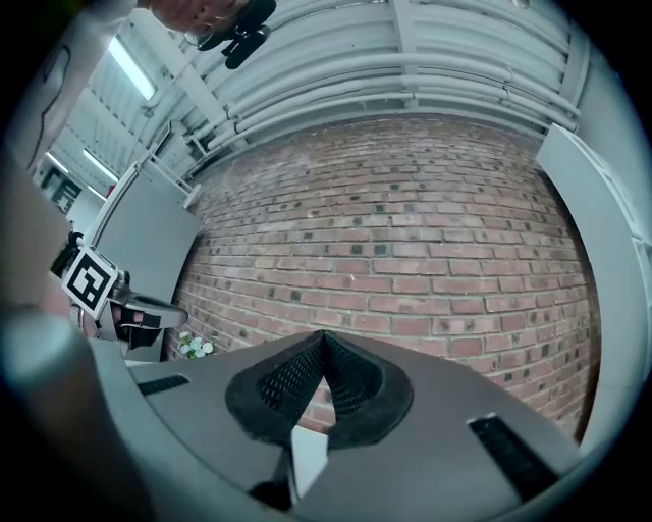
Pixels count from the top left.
I'd like to know the distance between the surface at (424, 189) and the surface at (251, 251). 79.6 cm
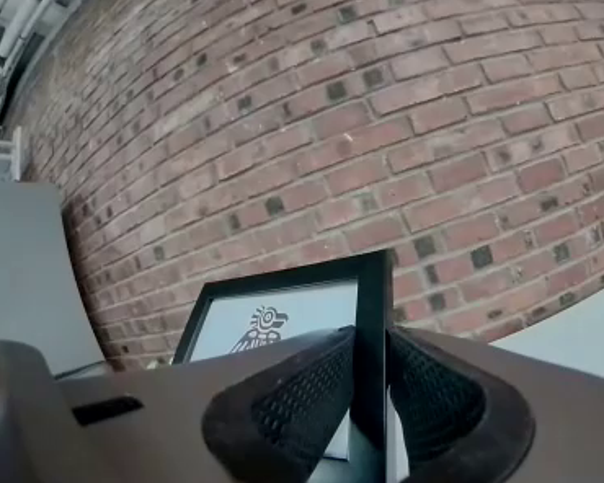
I'd like to know the distance between the surface at (510, 364) and the surface at (315, 209). 44.1 cm
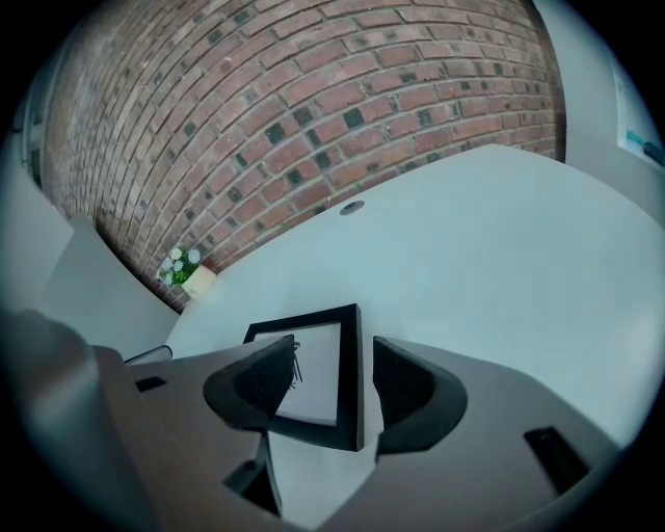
I'd like to know the distance between the surface at (274, 180) and the surface at (362, 155). 23.3 cm
